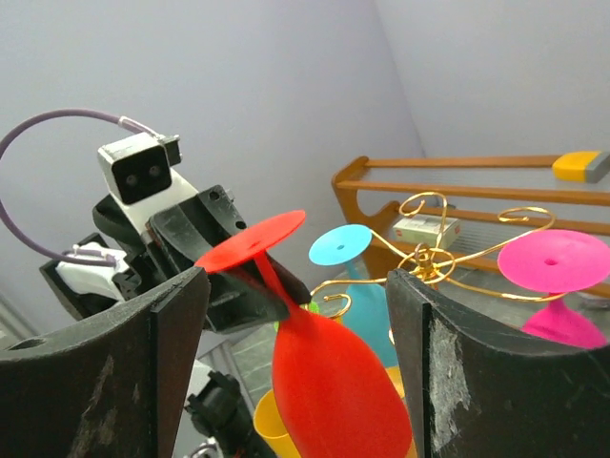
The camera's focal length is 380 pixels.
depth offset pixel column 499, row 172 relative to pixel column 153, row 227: 28.2 centimetres
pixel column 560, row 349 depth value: 6.2 centimetres
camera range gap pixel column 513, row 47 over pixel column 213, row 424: 9.2 centimetres
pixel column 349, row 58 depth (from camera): 90.5 centimetres
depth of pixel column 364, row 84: 93.7 centimetres
